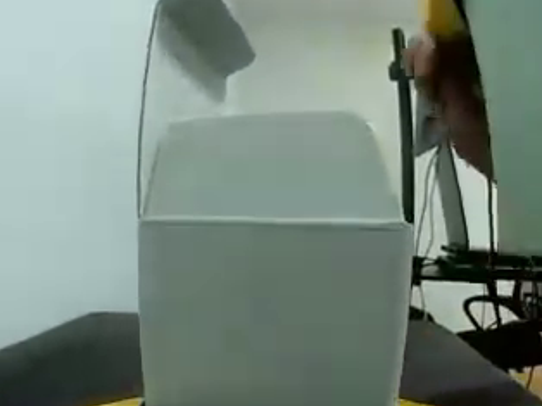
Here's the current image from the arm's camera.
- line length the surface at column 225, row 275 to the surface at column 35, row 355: 47.3 centimeters.
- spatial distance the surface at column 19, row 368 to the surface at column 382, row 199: 46.4 centimeters.
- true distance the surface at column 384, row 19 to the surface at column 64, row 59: 246.8 centimeters.
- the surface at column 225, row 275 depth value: 7.9 centimeters.
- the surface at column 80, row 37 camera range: 61.7 centimeters.
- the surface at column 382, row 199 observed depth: 7.7 centimeters.
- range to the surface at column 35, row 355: 38.8 centimeters.
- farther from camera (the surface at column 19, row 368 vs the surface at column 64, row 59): The surface at column 64, row 59.
